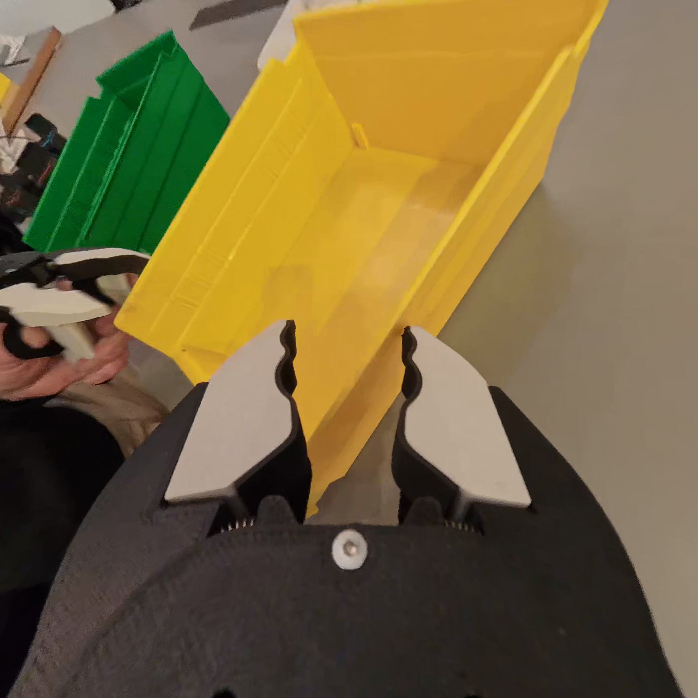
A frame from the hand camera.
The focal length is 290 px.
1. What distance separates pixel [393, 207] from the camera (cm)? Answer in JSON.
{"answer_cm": 26.1}
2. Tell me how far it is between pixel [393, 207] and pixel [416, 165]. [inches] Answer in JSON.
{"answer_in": 1.6}
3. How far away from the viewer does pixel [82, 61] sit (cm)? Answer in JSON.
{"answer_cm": 100.4}
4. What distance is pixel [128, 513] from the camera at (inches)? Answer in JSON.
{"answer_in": 2.3}
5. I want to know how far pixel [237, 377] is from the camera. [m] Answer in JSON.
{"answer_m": 0.092}
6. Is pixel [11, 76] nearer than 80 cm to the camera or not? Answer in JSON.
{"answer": false}
